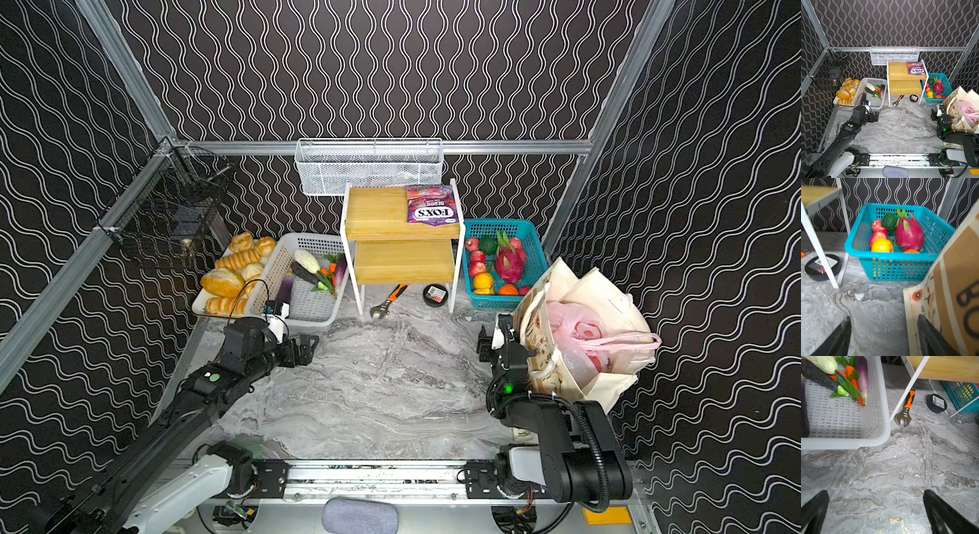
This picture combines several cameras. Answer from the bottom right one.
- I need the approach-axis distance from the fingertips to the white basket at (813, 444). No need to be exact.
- Around 7 cm
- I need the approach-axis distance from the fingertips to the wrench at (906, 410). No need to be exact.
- Around 30 cm
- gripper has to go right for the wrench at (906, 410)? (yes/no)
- Yes
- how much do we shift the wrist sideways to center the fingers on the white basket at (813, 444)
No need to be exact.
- Left: 9 cm
